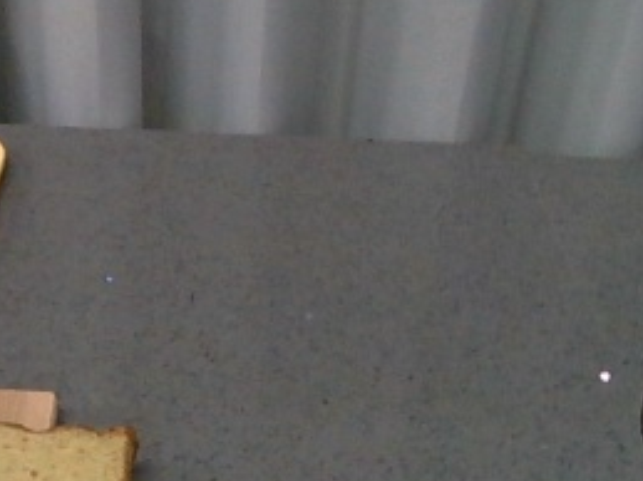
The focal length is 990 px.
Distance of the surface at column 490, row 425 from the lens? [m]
I'd estimate 0.510m.
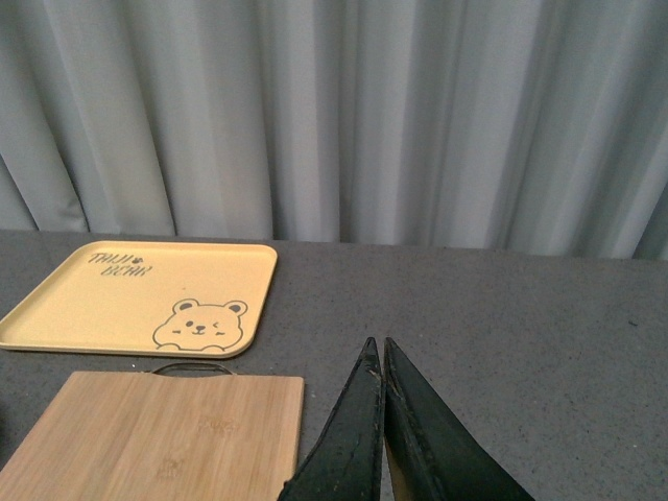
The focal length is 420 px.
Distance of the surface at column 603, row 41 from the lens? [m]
I'd estimate 0.507m.
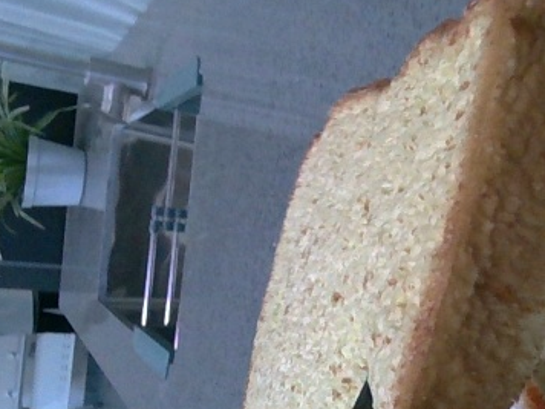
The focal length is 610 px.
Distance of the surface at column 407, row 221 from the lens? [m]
I'd estimate 0.089m.
